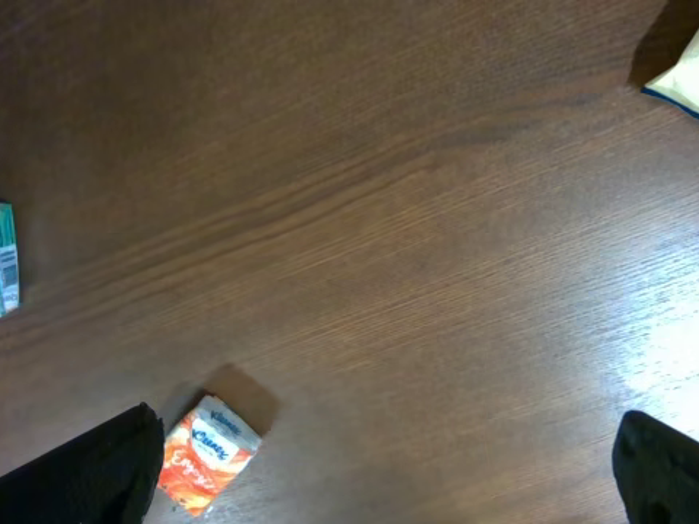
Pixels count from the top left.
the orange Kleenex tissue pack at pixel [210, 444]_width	5.6 centimetres
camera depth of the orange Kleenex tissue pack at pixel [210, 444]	33.4 centimetres
